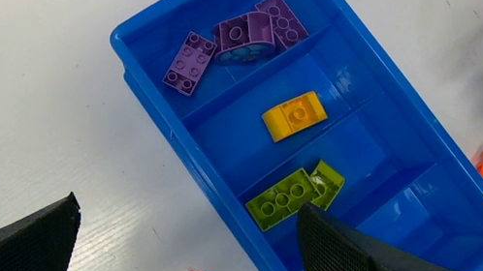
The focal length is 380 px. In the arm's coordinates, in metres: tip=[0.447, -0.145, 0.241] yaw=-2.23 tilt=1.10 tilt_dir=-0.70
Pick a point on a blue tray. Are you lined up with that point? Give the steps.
Blue tray: at (405, 217)
Where the gripper would land if it went straight down: (174, 228)
Error right in the image ≈ 0.244 m
Error up in the image ≈ 0.015 m
Image right, in the arm's axes = (cos(yaw), sin(yaw)) = (cos(-2.23), sin(-2.23)) = (-0.612, -0.790)
Image up, in the arm's axes = (-sin(yaw), cos(yaw)) = (0.790, -0.612)
Move = error right * image right + error up * image up = 0.244 * (-0.612, -0.790) + 0.015 * (0.790, -0.612) = (-0.137, -0.202) m
New position = tip + move = (0.447, -0.145) + (-0.137, -0.202) = (0.310, -0.347) m
Length of the move = sqrt((-0.137)^2 + (-0.202)^2) = 0.244 m
Lined up (within 0.02 m)? 0.244 >= 0.02, so no
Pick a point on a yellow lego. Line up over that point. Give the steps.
Yellow lego: at (295, 115)
Where the gripper would land if it went straight down: (174, 228)
Error right in the image ≈ 0.117 m
Error up in the image ≈ 0.112 m
Image right, in the arm's axes = (cos(yaw), sin(yaw)) = (cos(-2.23), sin(-2.23)) = (-0.612, -0.790)
Image up, in the arm's axes = (-sin(yaw), cos(yaw)) = (0.790, -0.612)
Move = error right * image right + error up * image up = 0.117 * (-0.612, -0.790) + 0.112 * (0.790, -0.612) = (0.017, -0.161) m
New position = tip + move = (0.447, -0.145) + (0.017, -0.161) = (0.464, -0.306) m
Length of the move = sqrt(0.017^2 + (-0.161)^2) = 0.162 m
Lined up before the move (within 0.02 m)? 0.162 >= 0.02, so no
